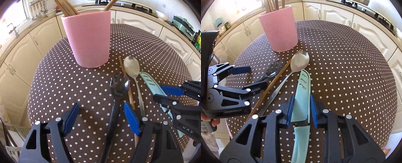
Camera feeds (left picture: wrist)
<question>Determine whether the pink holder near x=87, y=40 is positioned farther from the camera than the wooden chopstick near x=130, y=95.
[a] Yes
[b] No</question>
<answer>b</answer>
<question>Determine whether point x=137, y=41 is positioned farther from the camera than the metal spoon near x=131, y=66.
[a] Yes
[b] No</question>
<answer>a</answer>
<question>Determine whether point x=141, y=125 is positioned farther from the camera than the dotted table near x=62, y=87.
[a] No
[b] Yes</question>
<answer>a</answer>
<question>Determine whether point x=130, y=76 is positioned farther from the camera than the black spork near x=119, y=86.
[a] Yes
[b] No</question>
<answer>a</answer>
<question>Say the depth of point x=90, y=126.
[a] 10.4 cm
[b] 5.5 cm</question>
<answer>a</answer>
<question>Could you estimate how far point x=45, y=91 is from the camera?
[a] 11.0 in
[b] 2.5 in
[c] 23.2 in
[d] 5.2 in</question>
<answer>d</answer>
